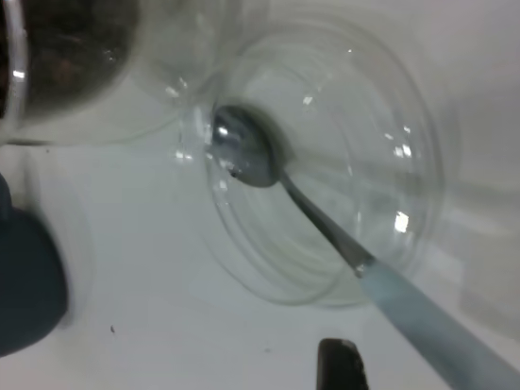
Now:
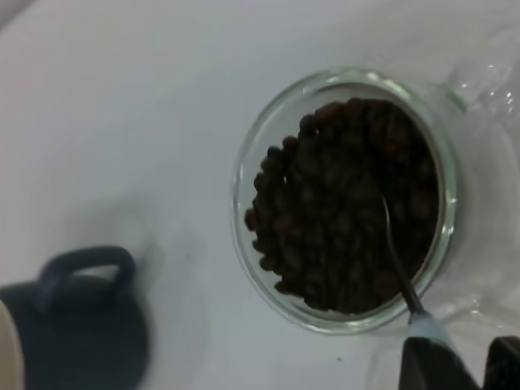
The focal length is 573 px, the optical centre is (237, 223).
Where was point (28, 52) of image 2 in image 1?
out of view
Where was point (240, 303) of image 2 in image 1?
[98, 179]
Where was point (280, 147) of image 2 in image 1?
out of view
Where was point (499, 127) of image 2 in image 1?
out of view
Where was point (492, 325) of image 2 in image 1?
[267, 86]
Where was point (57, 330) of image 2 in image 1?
out of view
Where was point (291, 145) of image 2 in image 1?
out of view
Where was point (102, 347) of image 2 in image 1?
[0, 269]
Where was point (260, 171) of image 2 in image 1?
out of view
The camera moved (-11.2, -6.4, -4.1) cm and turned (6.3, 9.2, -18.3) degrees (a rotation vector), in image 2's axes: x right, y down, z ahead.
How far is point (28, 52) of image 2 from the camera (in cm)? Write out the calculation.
In image 1: out of view, so can't triangulate
Depth by eye ~ 47.3 cm
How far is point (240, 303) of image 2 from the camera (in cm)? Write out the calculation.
In image 1: (98, 179)
Lens distortion: small
Corrected for the turn = (98, 179) rotated by (-6.3, -9.2, 18.3) degrees = (11, 182)
Shift in x = 11 - 240 = -229 px
Pixels from centre = 11 - 237 = -226 px
Depth = (focal length * move right - pixels from centre * move ahead) / shift = (573 * (-11.2) - (-226) * (-4.1)) / (-229) = (-6417.6 - 926.6) / (-229) = -7344.2 / (-229) = 32.1 cm
